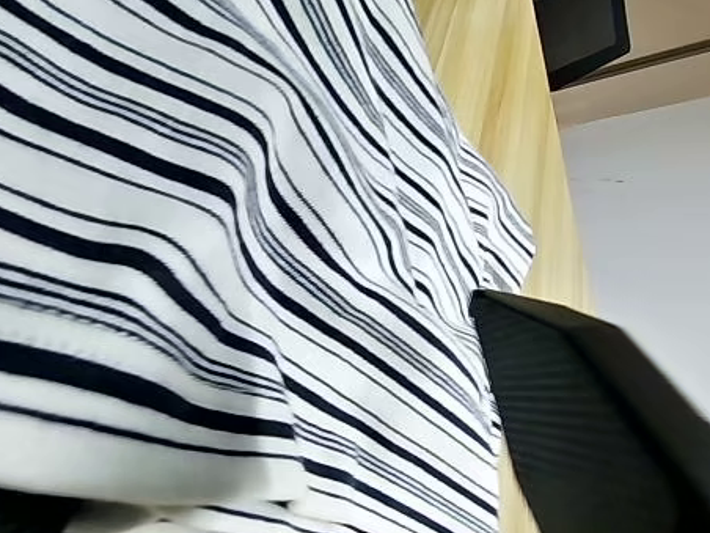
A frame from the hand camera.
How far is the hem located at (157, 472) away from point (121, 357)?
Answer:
~0.023 m.
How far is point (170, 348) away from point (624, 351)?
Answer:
~0.075 m.
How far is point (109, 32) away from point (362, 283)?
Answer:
~0.102 m.
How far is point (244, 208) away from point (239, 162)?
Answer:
~0.011 m.
